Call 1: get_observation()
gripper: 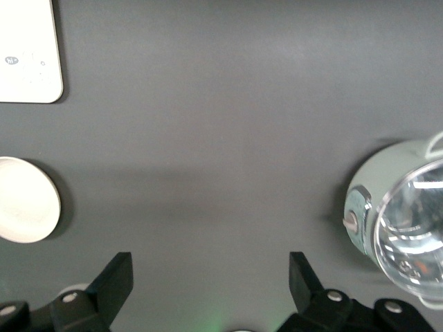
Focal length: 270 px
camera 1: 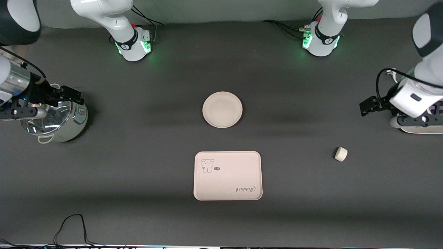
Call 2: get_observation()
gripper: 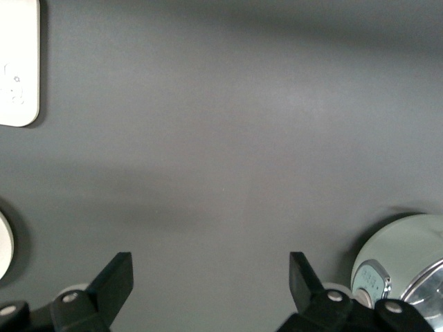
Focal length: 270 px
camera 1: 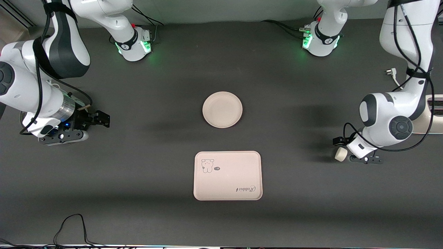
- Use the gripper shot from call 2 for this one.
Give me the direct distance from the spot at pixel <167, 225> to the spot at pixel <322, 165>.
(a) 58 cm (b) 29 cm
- (b) 29 cm
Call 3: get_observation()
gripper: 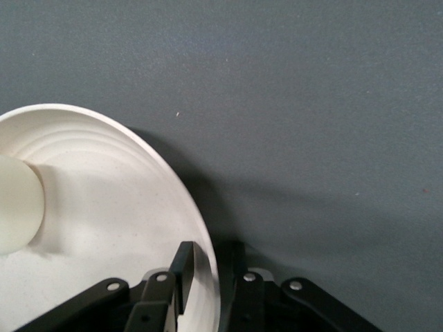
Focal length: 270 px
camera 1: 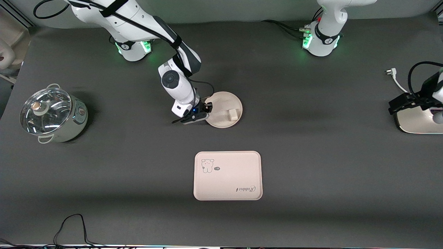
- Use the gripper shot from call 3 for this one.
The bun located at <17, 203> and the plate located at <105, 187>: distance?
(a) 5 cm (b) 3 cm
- (a) 5 cm
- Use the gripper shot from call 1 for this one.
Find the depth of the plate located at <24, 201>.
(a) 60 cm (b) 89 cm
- (a) 60 cm
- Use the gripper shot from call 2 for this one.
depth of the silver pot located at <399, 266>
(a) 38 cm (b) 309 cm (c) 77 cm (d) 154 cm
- (a) 38 cm
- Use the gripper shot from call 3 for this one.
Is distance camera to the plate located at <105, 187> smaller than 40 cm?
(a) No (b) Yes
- (b) Yes
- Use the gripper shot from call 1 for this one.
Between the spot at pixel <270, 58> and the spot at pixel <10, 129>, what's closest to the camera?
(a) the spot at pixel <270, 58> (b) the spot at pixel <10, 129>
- (a) the spot at pixel <270, 58>
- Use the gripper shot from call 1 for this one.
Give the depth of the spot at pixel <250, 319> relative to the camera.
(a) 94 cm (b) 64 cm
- (b) 64 cm
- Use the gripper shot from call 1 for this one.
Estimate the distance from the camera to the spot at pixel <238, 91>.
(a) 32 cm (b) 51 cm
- (b) 51 cm
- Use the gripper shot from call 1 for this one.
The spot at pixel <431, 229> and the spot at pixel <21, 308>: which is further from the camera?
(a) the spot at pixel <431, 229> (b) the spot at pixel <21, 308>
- (a) the spot at pixel <431, 229>
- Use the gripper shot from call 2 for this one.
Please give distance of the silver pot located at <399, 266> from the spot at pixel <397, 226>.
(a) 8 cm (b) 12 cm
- (a) 8 cm
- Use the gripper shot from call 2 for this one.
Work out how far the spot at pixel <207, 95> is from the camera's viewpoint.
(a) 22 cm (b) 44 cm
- (b) 44 cm
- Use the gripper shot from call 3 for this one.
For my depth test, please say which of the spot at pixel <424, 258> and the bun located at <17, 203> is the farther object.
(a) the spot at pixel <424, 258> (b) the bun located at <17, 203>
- (b) the bun located at <17, 203>
